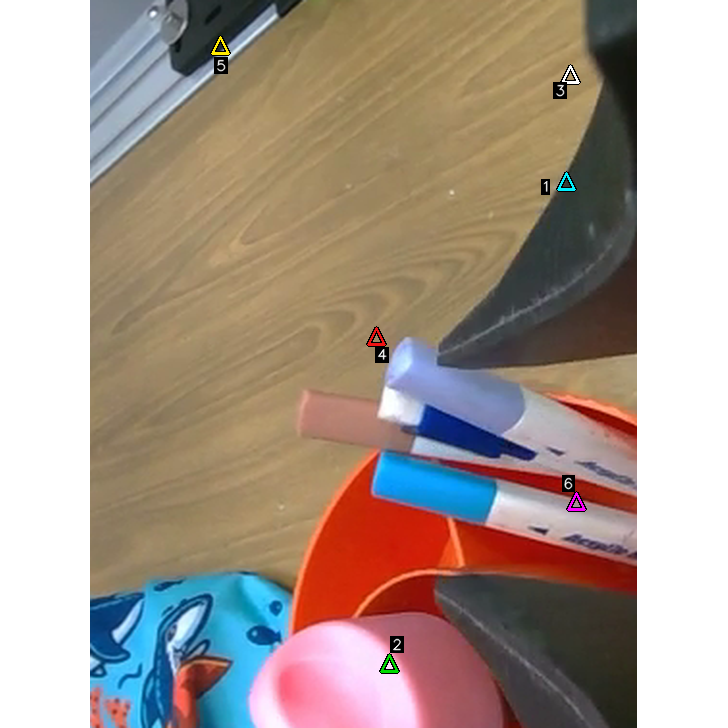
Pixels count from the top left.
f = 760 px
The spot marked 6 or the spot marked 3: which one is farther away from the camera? The spot marked 3.
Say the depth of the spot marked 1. 8.8 centimeters.
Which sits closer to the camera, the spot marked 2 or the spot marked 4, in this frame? The spot marked 2.
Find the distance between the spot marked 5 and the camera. 47.4 centimeters.
